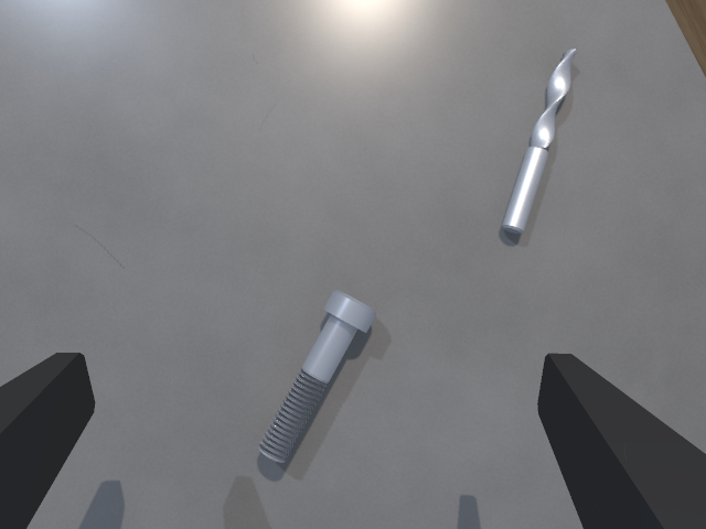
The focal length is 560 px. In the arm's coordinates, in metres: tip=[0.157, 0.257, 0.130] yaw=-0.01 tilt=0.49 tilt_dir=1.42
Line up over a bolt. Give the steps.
Bolt: pixel (316, 373)
Where the gripper would land: (315, 359)
Offset right in the image ≈ 0.000 m
Offset up in the image ≈ -0.004 m
Image right, in the arm's axes = (cos(yaw), sin(yaw)) = (cos(-0.01), sin(-0.01)) = (1.000, -0.010)
Image up, in the arm's axes = (-sin(yaw), cos(yaw)) = (0.010, 1.000)
Move = offset right × image right + offset up × image up = 0.000 × (1.000, -0.010) + (-0.004) × (0.010, 1.000) = (0.000, -0.004) m
New position = tip + move = (0.157, 0.257) + (0.000, -0.004) = (0.157, 0.253) m
Distance to move = √(0.000² + (-0.004)²) = 0.004 m
Lined up before the move (within 0.02 m)? 0.004 < 0.02, so yes
